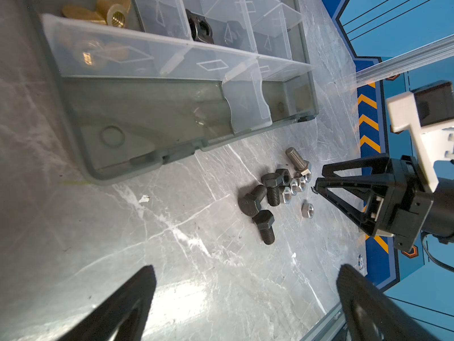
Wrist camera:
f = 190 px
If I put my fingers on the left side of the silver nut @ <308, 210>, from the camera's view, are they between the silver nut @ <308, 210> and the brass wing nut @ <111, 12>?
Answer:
yes
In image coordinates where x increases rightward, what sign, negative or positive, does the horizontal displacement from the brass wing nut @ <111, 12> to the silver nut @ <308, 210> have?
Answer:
positive
